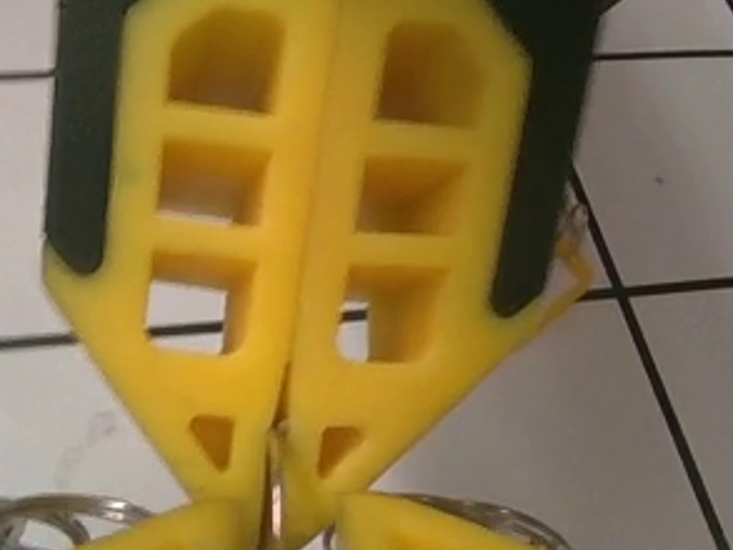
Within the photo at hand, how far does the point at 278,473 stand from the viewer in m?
0.10

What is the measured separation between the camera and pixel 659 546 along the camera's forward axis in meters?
0.28

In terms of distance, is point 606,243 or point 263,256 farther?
point 606,243

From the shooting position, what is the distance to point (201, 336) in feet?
0.92

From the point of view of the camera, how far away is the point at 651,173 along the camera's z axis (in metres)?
0.35

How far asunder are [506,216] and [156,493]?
0.18 metres

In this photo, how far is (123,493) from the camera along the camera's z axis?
256 mm

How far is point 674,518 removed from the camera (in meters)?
0.29

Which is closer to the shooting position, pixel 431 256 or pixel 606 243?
pixel 431 256

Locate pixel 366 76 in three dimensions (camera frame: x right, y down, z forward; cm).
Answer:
(0.0, -1.9, 9.4)

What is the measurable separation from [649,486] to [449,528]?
0.22 meters

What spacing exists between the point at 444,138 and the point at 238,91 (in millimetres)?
25

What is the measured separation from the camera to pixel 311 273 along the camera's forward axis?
0.323 ft

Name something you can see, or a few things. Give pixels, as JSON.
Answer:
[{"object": "ring", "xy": [276, 511]}]

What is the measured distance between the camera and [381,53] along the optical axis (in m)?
0.09

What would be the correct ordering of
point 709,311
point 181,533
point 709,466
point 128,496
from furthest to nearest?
1. point 709,311
2. point 709,466
3. point 128,496
4. point 181,533

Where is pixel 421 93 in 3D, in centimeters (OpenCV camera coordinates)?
(0.6, -2.0, 10.6)

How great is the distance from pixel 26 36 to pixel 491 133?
0.27 m
